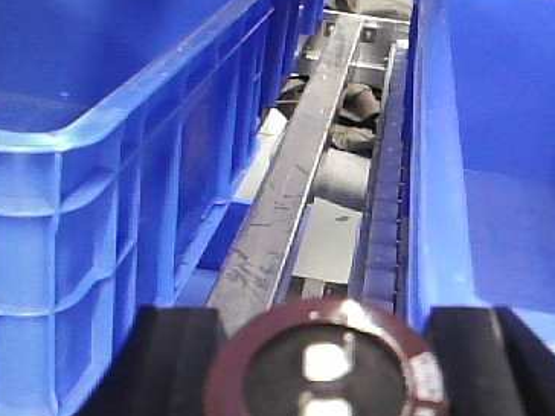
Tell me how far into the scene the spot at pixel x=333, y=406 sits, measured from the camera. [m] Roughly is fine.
About 0.09 m

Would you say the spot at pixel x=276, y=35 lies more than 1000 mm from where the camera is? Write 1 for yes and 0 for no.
0

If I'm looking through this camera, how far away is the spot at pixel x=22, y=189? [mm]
About 289 mm

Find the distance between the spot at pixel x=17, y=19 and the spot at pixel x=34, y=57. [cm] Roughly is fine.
About 4 cm

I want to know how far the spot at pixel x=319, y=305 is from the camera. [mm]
About 102 mm

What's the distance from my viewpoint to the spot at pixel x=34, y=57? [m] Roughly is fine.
About 0.72 m

